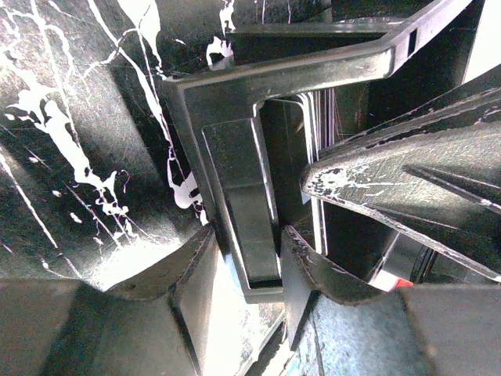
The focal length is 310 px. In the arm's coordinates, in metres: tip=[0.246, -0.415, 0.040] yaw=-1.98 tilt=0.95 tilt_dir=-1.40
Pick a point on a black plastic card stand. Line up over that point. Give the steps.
Black plastic card stand: at (228, 150)
Going straight down, the gripper lands at: (211, 214)
Offset right in the image ≈ -0.026 m, after correcting for the viewing angle (in raw pixels, the point is right of the landing spot)
Offset up in the image ≈ 0.048 m
Image right, in the arm's axes = (cos(yaw), sin(yaw)) = (cos(-1.98), sin(-1.98)) = (-0.398, -0.917)
Image up, in the arm's axes = (-sin(yaw), cos(yaw)) = (0.917, -0.398)
Move = offset right * image right + offset up * image up = -0.026 * (-0.398, -0.917) + 0.048 * (0.917, -0.398) = (0.054, 0.005) m
Goal = tip + move = (0.246, -0.415) + (0.054, 0.005) = (0.300, -0.410) m
Length of the move = sqrt(0.054^2 + 0.005^2) = 0.054 m
Lined up to begin with (within 0.02 m)? 0.054 >= 0.02, so no
